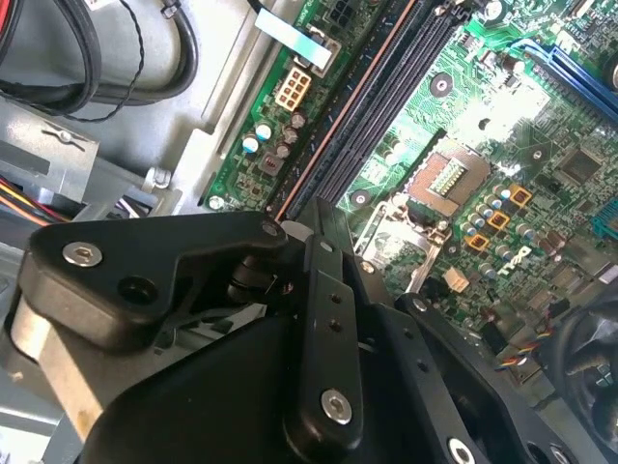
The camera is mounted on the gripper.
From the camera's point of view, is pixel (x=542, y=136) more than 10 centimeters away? Yes
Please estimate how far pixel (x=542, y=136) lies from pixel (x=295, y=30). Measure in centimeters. 15.0
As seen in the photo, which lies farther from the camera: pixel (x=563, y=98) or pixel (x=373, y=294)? pixel (x=563, y=98)
